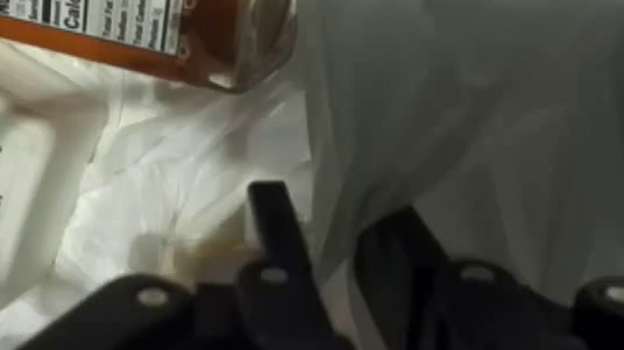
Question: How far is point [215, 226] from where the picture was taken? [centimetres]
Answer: about 23.4 cm

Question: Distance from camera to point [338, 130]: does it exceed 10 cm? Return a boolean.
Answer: true

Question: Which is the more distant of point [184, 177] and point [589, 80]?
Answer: point [184, 177]

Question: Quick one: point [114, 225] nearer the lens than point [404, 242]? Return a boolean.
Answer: false

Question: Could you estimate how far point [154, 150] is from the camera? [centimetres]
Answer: about 23.9 cm

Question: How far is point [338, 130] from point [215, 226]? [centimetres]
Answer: about 8.0 cm

